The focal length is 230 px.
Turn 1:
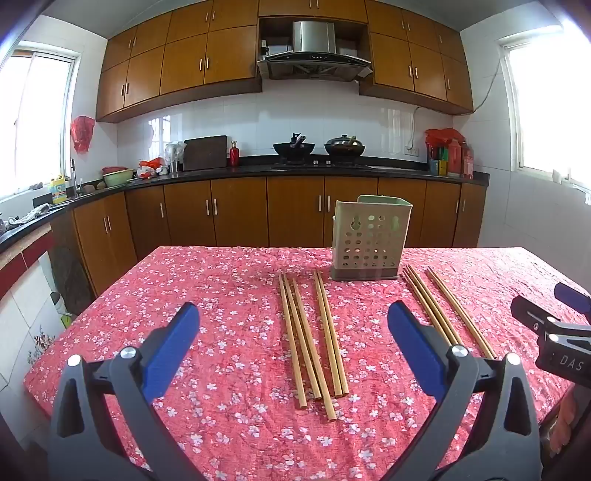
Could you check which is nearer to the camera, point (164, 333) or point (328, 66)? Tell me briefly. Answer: Point (164, 333), I think.
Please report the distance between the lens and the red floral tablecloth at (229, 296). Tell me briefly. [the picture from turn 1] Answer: The camera is 0.35 meters from the red floral tablecloth at (229, 296).
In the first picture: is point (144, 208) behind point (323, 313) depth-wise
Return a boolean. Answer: true
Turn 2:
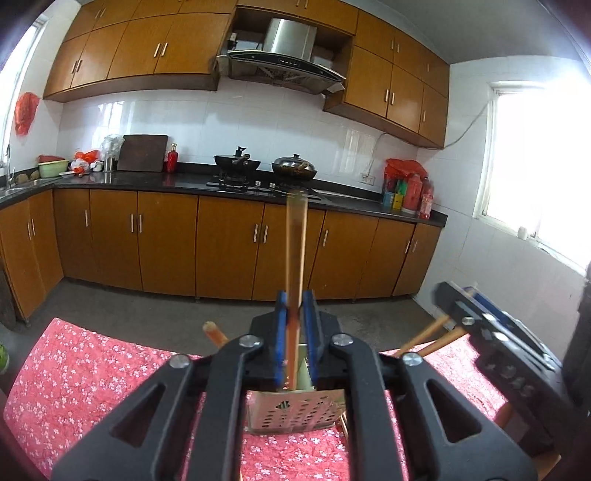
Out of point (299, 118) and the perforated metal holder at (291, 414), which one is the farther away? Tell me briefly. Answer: Point (299, 118) is further.
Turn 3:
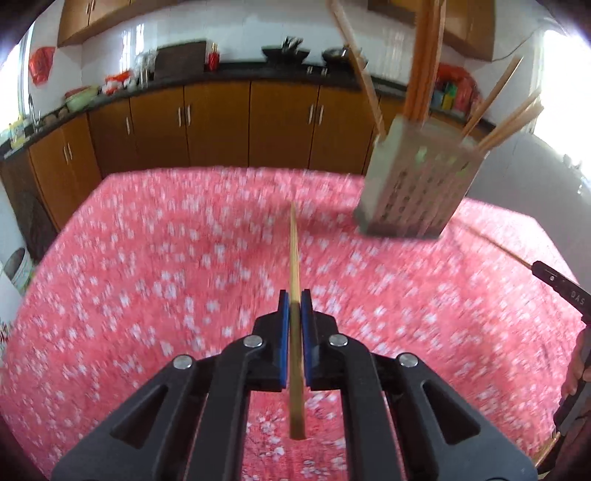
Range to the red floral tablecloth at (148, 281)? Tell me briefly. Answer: It's roughly 0.18 meters from the lens.
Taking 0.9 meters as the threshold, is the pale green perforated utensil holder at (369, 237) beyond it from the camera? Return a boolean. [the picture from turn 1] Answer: false
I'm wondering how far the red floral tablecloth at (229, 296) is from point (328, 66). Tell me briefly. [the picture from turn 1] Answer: About 1.78 meters.
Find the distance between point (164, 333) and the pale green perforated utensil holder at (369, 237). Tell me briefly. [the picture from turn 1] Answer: My estimate is 0.34 meters.
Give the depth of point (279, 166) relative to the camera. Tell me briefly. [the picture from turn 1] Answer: 1.55 meters from the camera.
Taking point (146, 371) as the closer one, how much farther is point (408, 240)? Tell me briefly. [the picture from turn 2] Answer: Around 1.38 meters, I think.
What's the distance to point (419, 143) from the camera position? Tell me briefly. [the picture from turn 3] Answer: It's about 0.18 meters away.
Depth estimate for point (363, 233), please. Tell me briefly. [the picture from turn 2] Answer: The depth is 1.51 meters.
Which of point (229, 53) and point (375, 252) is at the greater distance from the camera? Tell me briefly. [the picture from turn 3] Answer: The more distant is point (229, 53).
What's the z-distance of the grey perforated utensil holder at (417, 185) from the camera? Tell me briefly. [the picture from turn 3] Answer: I'd say 0.21 meters.
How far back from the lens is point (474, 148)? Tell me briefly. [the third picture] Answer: It's about 0.17 meters away.
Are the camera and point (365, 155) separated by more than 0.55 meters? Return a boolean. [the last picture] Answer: true
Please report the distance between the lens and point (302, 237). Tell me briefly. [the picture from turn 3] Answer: About 0.25 meters from the camera.
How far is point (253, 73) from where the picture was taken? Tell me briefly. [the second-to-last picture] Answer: I'd estimate 1.28 meters.
